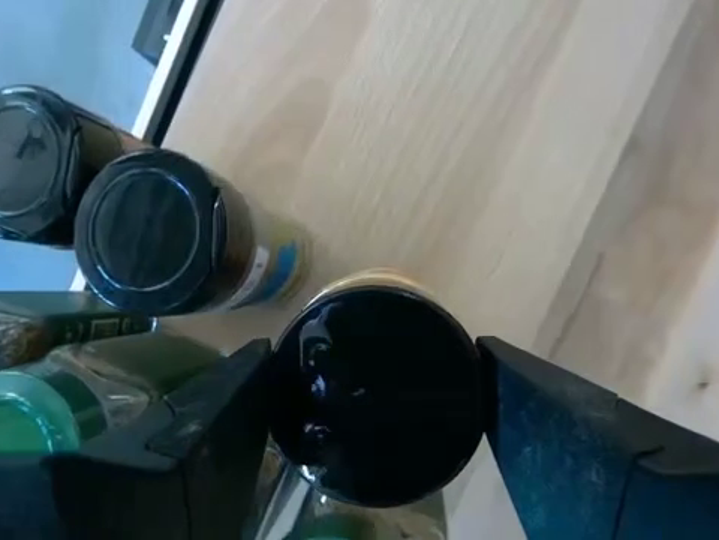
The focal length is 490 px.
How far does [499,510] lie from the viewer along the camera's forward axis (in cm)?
24.8

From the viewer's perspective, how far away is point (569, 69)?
0.210 m

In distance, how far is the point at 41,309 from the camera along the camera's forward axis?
15.1 centimetres

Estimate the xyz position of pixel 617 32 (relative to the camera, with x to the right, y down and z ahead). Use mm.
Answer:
(107, -99, 208)

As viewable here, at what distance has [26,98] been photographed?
128 millimetres

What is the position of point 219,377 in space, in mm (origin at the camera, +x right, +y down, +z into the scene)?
(-24, 18, 80)

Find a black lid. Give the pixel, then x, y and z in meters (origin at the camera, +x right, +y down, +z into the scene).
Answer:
(370, 398), at (0.002, 0.025, 0.095)

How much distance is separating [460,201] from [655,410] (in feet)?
0.465

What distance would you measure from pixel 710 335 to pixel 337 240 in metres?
0.183

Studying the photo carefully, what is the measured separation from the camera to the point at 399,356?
0.095 metres

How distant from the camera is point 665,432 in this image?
0.065 m

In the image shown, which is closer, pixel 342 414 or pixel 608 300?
pixel 342 414

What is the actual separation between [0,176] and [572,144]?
207 millimetres

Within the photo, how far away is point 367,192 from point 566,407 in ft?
0.521

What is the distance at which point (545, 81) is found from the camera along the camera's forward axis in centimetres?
21.1

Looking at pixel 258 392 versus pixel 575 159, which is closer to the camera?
pixel 258 392

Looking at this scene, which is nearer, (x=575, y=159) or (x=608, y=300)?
(x=575, y=159)

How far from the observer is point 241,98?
228mm
